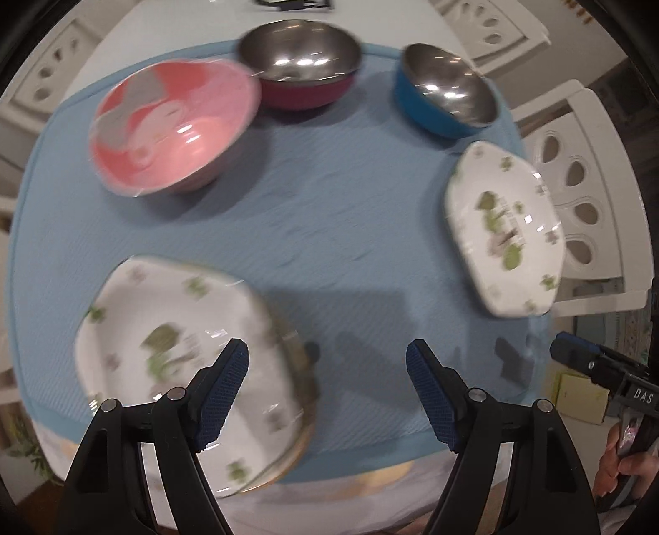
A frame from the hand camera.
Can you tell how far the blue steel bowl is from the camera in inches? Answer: The range from the camera to the blue steel bowl is 8.5 inches.
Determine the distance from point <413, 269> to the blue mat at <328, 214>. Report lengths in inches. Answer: In the real scene, point <413, 269> and the blue mat at <328, 214> are separated by 3.3 inches, point to point.
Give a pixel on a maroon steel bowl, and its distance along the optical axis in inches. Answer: <303, 67>, 7.6 inches
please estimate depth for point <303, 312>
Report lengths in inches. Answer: The camera sees point <303, 312> at a depth of 7.3 inches.
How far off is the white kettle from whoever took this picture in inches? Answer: No white kettle in view, so I can't say.
